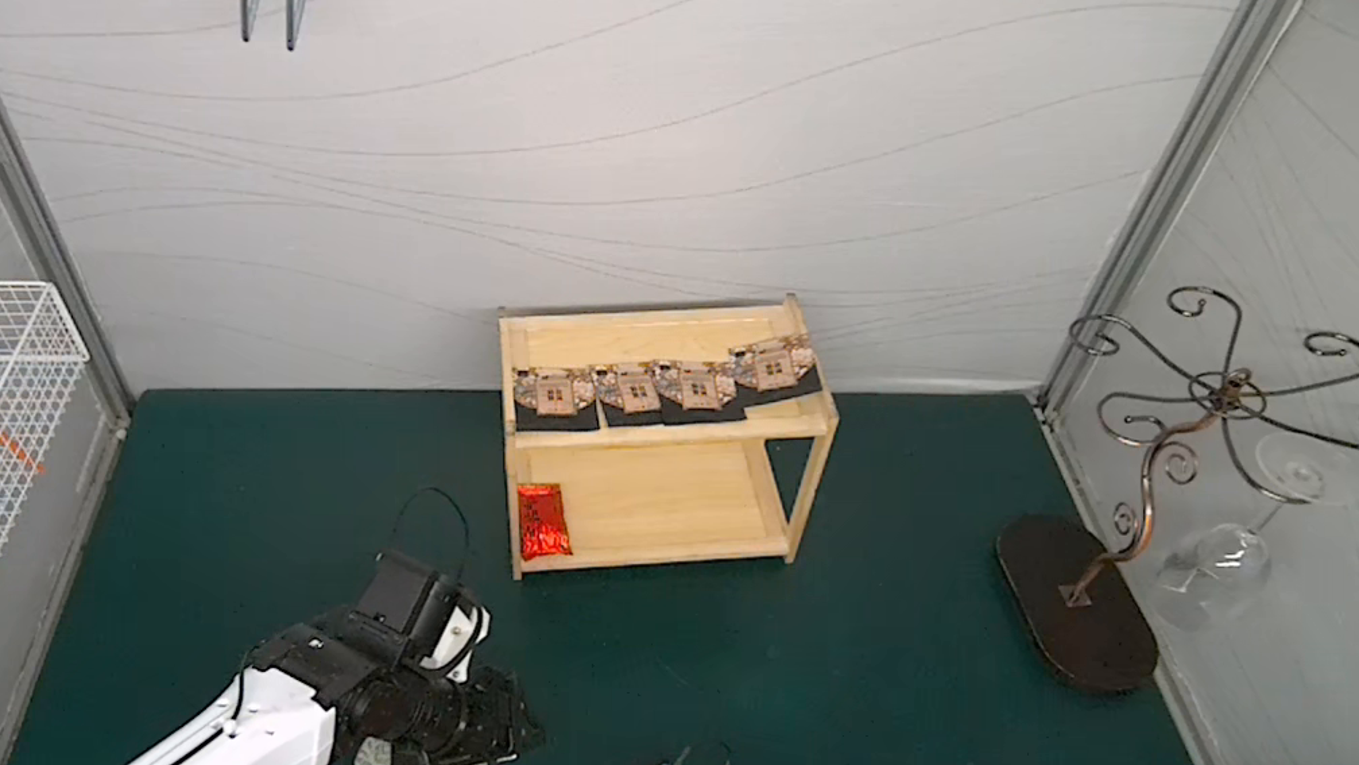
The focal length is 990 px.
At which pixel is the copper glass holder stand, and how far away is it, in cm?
(1083, 599), 102.6 cm
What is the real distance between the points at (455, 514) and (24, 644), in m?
0.60
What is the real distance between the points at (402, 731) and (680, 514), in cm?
49.0
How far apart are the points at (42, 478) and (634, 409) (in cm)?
50.4
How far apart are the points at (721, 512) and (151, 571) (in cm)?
62.9
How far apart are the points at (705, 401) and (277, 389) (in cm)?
57.8
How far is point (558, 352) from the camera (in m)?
0.99
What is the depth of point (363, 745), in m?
0.63
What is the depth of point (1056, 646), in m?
0.99
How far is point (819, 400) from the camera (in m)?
0.93
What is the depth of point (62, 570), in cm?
113.6
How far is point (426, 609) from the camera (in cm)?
68.8
